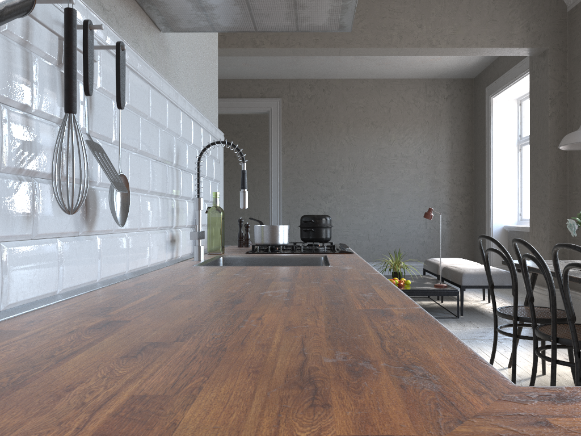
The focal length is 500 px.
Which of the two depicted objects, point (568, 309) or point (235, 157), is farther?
point (235, 157)

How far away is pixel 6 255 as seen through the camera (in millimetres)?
871

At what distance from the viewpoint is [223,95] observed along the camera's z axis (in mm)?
8244

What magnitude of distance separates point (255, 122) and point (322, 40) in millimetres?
5556

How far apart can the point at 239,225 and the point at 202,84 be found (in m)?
0.77

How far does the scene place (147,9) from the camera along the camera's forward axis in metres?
1.68

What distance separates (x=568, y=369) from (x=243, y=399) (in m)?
3.53

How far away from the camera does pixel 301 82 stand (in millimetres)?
8236

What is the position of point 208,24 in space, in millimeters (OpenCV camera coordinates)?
(-372, -695, 1803)

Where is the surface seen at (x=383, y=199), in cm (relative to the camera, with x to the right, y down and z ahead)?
(117, -30, 823)

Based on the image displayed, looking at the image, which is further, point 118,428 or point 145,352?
point 145,352

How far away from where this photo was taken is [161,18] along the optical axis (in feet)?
5.76

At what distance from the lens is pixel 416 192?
8.23 m

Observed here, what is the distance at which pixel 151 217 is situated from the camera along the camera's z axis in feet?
5.37

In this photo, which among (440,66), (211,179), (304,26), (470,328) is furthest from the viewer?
(440,66)

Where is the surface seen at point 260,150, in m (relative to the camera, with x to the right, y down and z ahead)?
(-1.10, -1.42, 10.59)

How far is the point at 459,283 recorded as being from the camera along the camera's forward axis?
17.3 feet

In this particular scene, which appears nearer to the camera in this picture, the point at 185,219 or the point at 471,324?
the point at 185,219

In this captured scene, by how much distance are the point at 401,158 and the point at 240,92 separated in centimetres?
284

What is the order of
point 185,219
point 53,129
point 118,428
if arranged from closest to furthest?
point 118,428, point 53,129, point 185,219

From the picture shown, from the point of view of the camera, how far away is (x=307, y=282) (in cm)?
127

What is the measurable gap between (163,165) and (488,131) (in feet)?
21.7

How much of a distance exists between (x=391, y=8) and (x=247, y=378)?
209 inches
